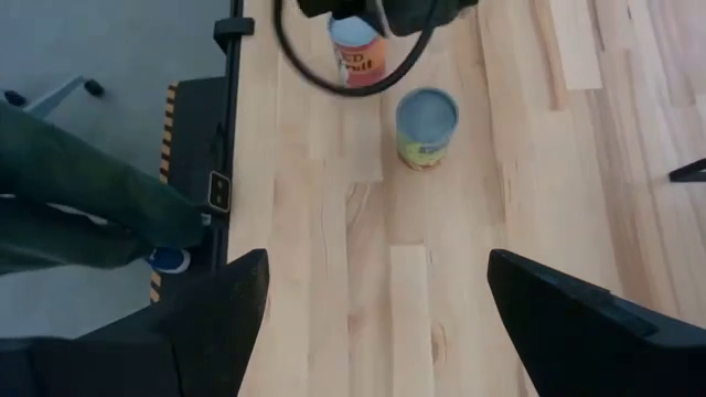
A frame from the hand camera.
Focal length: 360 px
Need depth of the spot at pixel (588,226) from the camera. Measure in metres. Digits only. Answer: 0.402
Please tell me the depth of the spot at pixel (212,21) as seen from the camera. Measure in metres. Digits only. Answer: 1.608
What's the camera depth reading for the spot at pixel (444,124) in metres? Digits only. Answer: 0.360
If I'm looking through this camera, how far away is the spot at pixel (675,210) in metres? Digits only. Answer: 0.395
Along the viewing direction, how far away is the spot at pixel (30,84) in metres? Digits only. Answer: 1.643
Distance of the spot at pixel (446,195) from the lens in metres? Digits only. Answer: 0.429
